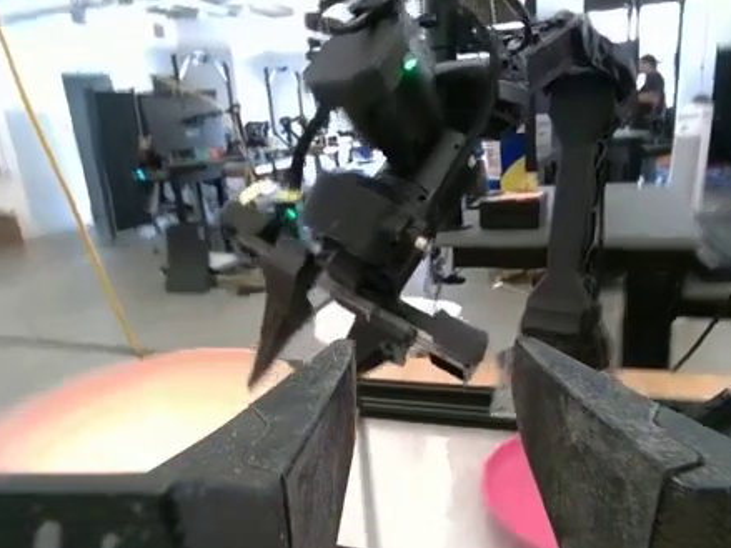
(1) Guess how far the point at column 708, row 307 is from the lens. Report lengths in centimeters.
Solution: 79.5
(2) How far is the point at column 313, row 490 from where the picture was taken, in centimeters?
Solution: 7.2
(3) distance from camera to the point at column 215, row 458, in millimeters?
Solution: 63
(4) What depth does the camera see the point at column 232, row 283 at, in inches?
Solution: 151.8
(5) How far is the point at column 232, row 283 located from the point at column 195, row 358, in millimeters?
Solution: 3554
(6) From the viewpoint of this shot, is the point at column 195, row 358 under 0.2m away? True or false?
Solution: false
